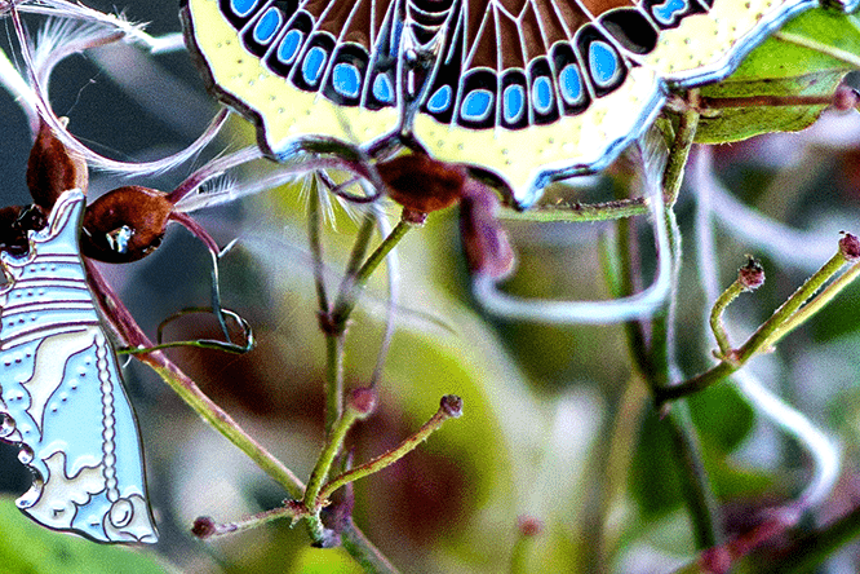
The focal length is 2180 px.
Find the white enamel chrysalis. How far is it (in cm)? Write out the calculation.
Pixel: (65, 391)
Edges: (29, 233), (97, 539)
Apparent span = √((97 - 29)² + (539 - 233)²) = 313 px
Physical span ≈ 1.8 cm
Depth = focal length · physical span / apparent span = 2180 · 1.8 / 313 = 12.5 cm
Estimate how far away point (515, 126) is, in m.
0.121
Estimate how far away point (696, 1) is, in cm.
12.3
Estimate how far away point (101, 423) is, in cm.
12.3
